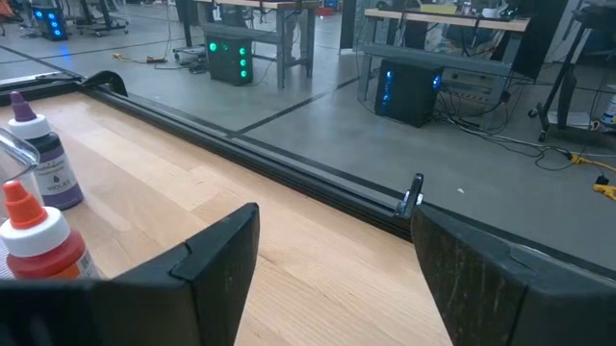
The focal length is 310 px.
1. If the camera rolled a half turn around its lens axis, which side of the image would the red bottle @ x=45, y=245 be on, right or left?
right
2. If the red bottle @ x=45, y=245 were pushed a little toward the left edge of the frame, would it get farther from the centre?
yes
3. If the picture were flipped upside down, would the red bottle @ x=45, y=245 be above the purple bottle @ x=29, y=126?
yes
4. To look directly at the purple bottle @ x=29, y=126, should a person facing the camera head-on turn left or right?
right
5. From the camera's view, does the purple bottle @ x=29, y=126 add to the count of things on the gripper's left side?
yes
